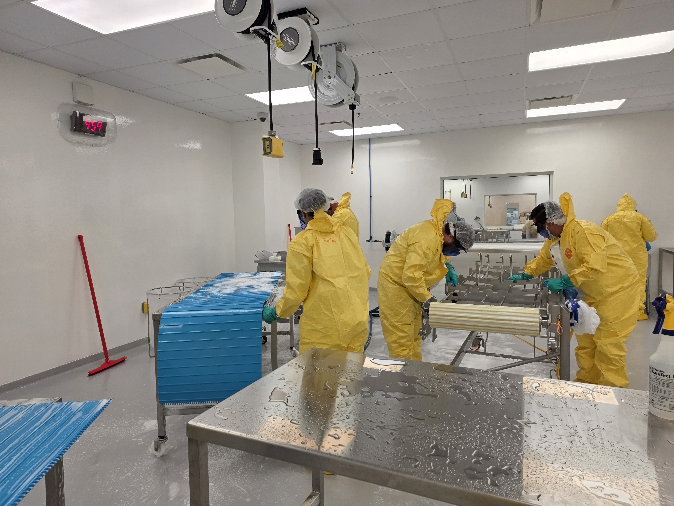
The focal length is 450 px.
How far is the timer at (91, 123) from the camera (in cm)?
442.2
